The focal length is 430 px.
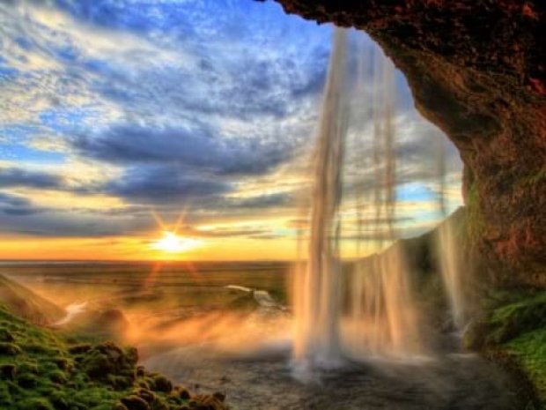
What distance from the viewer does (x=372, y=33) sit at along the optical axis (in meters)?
15.4

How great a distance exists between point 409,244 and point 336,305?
26131mm

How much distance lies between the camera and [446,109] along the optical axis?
31500 mm

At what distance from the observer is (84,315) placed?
104 feet

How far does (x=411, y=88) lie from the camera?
3142cm

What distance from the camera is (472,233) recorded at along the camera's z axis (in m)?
38.5

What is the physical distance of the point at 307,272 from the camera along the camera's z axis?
1107 inches

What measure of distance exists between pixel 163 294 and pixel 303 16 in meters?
55.2

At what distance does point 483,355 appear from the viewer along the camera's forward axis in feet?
82.9

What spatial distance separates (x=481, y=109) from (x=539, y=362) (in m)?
15.6

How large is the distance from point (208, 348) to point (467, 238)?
88.6 feet

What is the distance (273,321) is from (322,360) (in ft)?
55.8

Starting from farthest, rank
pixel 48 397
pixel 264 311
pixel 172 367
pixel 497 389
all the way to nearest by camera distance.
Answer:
pixel 264 311 > pixel 172 367 > pixel 497 389 > pixel 48 397

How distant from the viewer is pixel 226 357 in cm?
2408

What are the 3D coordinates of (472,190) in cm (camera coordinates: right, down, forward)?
(1865, -140, 3988)

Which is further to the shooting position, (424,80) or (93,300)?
(93,300)

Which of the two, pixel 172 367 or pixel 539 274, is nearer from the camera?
pixel 172 367

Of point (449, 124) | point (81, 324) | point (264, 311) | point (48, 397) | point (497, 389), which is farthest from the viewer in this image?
point (264, 311)

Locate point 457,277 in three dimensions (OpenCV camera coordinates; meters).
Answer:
(17.70, 6.93, 40.91)

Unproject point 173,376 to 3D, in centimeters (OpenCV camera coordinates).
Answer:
(-480, 827, 2064)

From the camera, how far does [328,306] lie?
26.4 m

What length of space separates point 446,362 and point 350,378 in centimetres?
715

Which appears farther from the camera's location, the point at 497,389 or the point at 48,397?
the point at 497,389
